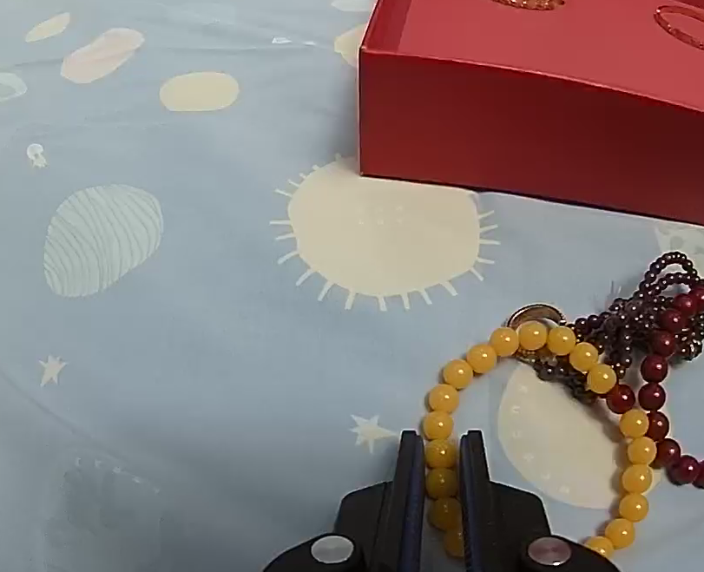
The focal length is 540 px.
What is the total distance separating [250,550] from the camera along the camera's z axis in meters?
0.111

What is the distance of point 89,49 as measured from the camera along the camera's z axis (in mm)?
243

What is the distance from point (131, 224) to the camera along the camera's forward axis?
6.61 inches

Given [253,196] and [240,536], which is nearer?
[240,536]

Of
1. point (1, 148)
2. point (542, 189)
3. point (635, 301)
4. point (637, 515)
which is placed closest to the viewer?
point (637, 515)

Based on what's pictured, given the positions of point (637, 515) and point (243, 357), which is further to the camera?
point (243, 357)

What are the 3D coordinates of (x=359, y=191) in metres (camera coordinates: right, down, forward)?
(0.002, -0.031, 0.174)

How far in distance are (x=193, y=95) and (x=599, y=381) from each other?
187mm

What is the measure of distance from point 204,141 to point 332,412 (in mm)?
116

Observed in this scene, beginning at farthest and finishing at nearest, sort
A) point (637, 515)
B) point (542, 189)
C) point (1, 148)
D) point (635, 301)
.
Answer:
point (1, 148) > point (542, 189) > point (635, 301) > point (637, 515)

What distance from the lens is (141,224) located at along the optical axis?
0.168 meters

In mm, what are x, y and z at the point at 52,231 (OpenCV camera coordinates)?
(-107, -20, 168)

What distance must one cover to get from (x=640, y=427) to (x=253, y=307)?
0.109m

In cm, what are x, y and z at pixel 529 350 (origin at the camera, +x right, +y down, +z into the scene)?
(4.7, 1.7, 13.5)

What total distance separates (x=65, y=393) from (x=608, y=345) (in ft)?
0.496

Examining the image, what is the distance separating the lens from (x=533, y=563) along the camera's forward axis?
0.223 ft

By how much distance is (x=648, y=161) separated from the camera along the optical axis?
0.147 meters

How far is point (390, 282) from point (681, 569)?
0.113m

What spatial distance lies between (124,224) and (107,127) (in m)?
0.061

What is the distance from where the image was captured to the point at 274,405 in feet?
0.432

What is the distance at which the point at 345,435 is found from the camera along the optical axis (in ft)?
0.416

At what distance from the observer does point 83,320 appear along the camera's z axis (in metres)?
0.147
